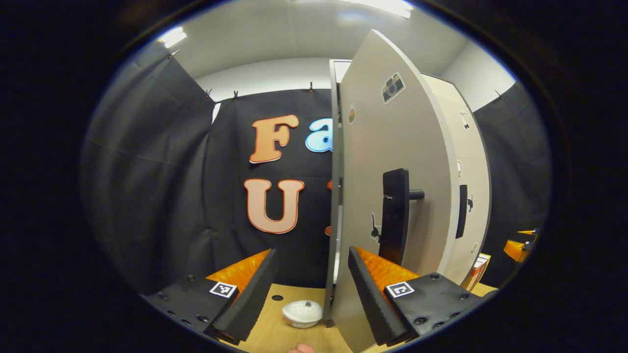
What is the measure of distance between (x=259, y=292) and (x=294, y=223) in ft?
2.426

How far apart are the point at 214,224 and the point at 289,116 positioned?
2.830 feet

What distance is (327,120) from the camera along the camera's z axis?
0.848 metres

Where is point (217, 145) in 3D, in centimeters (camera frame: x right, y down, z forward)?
(-60.8, -24.1, 84.6)

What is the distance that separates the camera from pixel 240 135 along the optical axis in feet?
2.917

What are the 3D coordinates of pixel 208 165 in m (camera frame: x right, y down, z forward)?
(-0.630, -0.092, 0.801)

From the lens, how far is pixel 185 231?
597mm

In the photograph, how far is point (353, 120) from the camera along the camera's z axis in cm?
34.7

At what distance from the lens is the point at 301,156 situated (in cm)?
82.5

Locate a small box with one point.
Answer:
(476, 272)

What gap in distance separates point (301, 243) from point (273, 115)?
876 millimetres

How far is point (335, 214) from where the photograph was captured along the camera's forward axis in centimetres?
37.7

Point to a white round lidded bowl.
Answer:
[301, 314]

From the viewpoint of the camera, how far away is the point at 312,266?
0.759 m

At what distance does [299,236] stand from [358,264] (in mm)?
736

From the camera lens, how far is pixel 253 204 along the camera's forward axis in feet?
2.657
